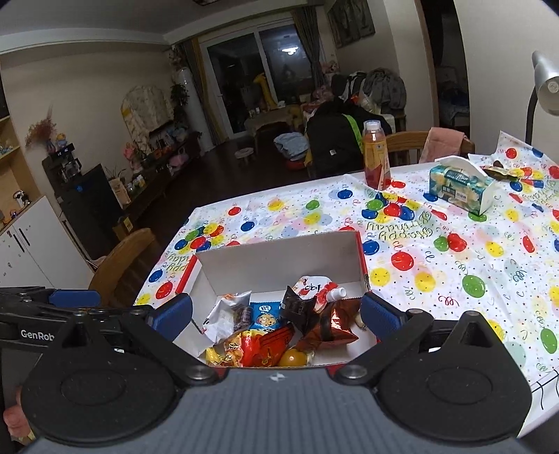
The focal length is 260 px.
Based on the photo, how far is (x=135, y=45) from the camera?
299.0 cm

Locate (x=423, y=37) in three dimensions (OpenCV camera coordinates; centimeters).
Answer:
(123.9, -164.3, 147.2)

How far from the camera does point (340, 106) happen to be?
2.017 meters

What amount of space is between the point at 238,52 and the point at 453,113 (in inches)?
152.59

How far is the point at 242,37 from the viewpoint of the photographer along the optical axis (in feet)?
12.803

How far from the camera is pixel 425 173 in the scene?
0.684m

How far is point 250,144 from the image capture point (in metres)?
4.124

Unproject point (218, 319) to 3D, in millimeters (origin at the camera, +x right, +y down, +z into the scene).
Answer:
(-92, 136, 392)

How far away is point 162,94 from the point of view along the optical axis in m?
3.657

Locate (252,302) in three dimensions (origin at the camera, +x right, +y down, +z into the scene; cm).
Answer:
(-4.1, 11.8, 42.8)

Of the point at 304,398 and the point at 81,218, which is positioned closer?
the point at 304,398

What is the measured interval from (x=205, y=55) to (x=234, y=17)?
40.40 inches

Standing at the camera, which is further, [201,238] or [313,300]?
[201,238]

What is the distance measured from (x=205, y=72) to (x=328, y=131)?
3732 mm

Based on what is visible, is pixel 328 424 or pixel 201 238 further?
pixel 201 238

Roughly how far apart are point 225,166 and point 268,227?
312.8cm

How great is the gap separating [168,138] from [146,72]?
1270 mm

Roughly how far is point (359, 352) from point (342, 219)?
341 millimetres

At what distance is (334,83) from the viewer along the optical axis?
3.788 meters

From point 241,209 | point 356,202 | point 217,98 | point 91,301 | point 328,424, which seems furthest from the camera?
point 217,98

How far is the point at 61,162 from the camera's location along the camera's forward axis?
5.857 feet

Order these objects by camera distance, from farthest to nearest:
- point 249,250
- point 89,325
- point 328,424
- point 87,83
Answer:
point 87,83
point 249,250
point 89,325
point 328,424

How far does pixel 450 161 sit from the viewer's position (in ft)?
1.670
